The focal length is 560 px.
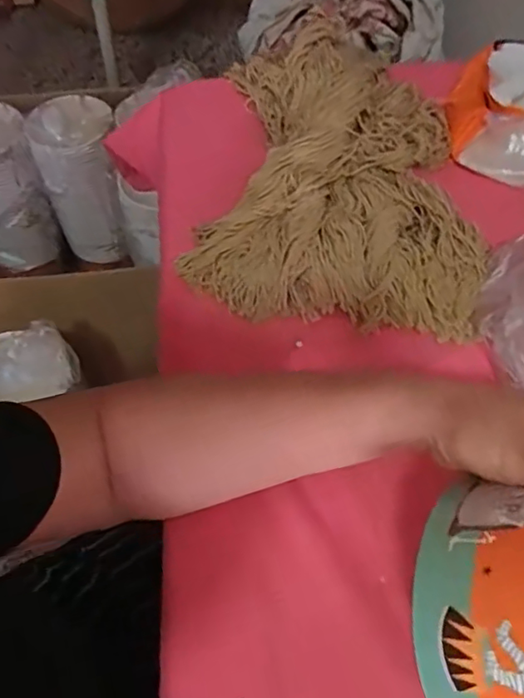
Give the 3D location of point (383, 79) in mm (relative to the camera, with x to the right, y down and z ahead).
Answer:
(125, -277, 594)

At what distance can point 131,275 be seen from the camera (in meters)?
0.879

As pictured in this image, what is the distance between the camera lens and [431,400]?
28.2 cm

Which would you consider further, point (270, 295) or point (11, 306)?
point (11, 306)

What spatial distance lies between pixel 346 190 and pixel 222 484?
28.1cm

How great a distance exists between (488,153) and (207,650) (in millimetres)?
504

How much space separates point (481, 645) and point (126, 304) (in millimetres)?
782

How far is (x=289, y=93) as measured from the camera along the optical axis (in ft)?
1.869

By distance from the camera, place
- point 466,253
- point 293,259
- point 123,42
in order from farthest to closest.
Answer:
point 123,42
point 466,253
point 293,259

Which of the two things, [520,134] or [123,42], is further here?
[123,42]

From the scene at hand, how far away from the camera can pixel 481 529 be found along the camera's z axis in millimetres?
245

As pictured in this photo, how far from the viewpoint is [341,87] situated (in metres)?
0.524

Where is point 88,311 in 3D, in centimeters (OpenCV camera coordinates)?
(-28.4, -6.2, 91.6)

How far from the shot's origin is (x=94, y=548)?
55.8 centimetres

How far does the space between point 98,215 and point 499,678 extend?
1121 millimetres

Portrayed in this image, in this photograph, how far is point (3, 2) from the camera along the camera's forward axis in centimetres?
205.9

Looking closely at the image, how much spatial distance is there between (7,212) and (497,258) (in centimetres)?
101.3

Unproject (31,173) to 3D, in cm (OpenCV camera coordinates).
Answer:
(-44.1, -33.6, 107.2)

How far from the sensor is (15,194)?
1.110 metres

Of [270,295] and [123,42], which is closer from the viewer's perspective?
[270,295]

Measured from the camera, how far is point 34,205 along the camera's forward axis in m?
1.141

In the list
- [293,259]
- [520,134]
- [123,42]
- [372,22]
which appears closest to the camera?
[293,259]

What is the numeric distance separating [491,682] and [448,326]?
0.281 meters
